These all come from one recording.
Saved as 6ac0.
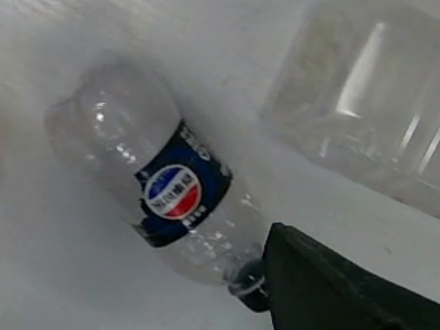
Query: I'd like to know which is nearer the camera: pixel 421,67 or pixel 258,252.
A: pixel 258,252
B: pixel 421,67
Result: B: pixel 421,67
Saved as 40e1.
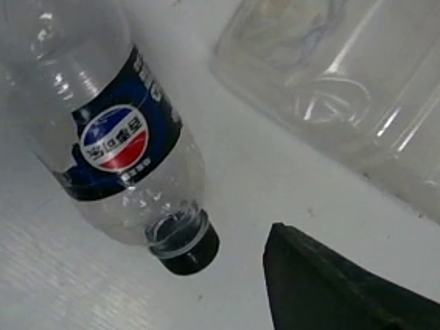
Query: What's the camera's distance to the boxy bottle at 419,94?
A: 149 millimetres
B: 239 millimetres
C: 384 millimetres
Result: B: 239 millimetres
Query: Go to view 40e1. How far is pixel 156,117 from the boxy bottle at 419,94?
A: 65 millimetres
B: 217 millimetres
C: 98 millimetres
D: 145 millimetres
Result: C: 98 millimetres
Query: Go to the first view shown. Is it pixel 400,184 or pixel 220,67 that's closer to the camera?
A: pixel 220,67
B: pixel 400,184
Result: B: pixel 400,184
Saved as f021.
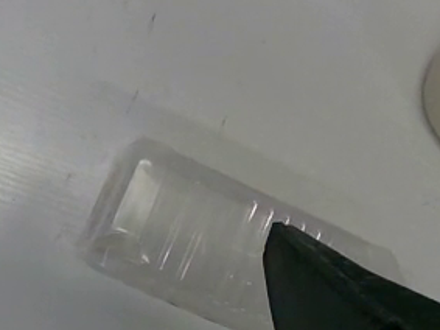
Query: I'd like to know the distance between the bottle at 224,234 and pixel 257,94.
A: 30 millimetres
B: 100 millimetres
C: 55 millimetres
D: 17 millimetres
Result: B: 100 millimetres
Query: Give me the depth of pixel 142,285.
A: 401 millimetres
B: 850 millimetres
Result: A: 401 millimetres
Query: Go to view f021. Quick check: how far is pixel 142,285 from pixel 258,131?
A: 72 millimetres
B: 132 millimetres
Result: B: 132 millimetres
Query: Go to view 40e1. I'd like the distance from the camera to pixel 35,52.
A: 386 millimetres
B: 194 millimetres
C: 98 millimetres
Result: B: 194 millimetres
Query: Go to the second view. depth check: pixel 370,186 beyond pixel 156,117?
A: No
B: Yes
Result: B: Yes
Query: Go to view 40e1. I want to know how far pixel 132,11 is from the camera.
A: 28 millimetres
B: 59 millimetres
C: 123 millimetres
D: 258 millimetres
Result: D: 258 millimetres
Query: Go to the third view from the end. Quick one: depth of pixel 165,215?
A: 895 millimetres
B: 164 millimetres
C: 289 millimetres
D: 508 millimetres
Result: C: 289 millimetres
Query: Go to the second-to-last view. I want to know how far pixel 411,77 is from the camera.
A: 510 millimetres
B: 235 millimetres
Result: B: 235 millimetres
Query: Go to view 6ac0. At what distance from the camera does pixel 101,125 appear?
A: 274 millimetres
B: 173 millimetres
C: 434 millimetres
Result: A: 274 millimetres
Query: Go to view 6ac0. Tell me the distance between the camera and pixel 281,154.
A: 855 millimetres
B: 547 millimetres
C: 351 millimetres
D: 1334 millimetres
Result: C: 351 millimetres
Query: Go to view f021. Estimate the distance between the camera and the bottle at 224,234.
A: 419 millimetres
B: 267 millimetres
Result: A: 419 millimetres
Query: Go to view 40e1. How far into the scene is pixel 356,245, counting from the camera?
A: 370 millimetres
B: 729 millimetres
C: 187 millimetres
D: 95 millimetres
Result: A: 370 millimetres
